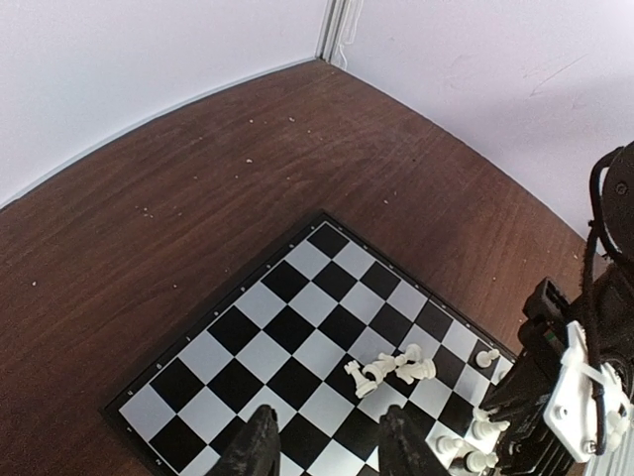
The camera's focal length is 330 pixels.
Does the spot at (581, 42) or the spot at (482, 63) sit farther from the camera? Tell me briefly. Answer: Looks like the spot at (482, 63).
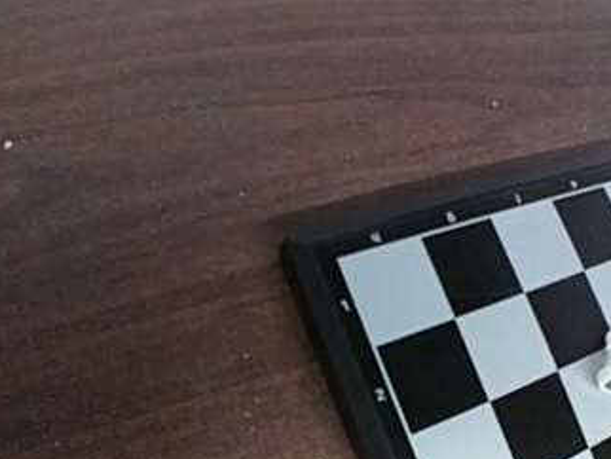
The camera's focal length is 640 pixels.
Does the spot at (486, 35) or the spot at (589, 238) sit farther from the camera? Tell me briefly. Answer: Looks like the spot at (486, 35).
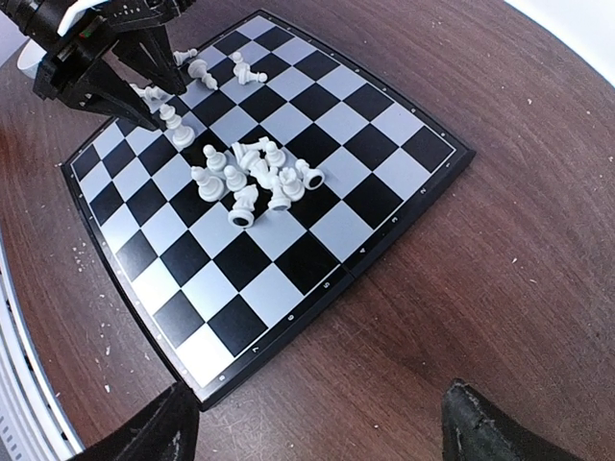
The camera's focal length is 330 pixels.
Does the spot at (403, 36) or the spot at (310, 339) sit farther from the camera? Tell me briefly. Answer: Looks like the spot at (403, 36).
